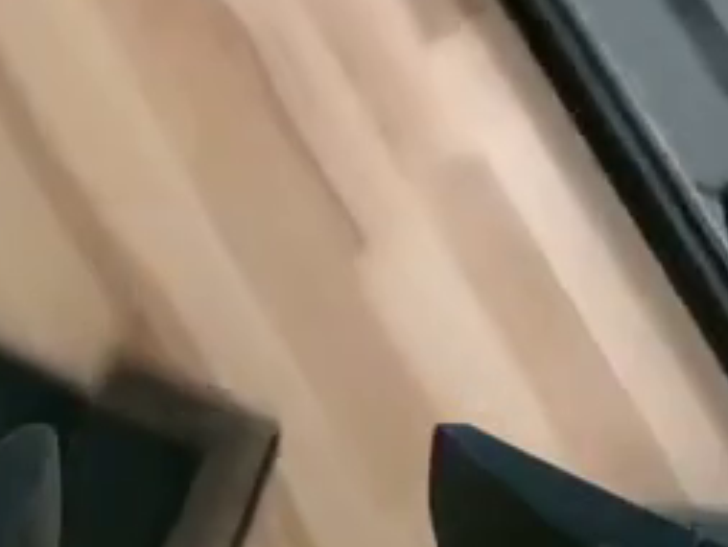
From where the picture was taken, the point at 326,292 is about 40 cm away.
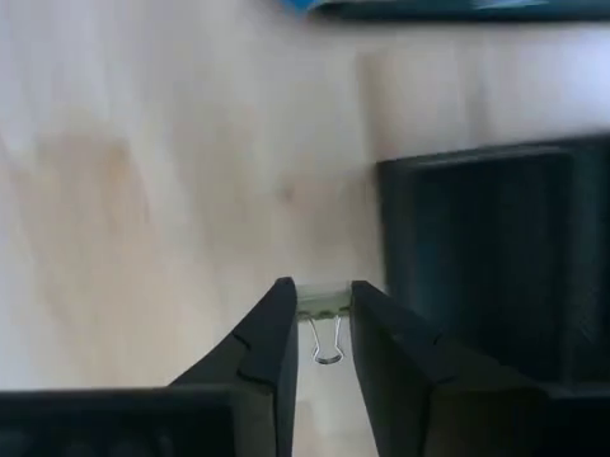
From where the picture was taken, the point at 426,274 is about 17 cm away.
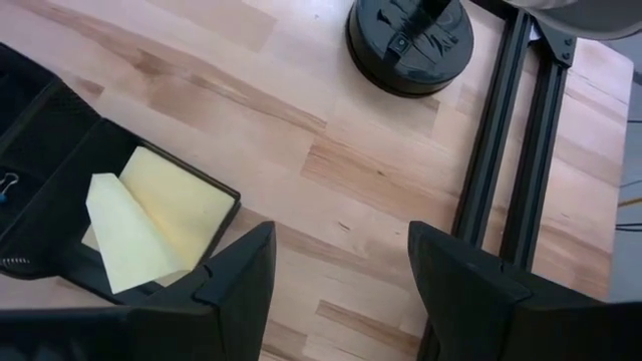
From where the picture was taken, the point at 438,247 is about 9 cm away.
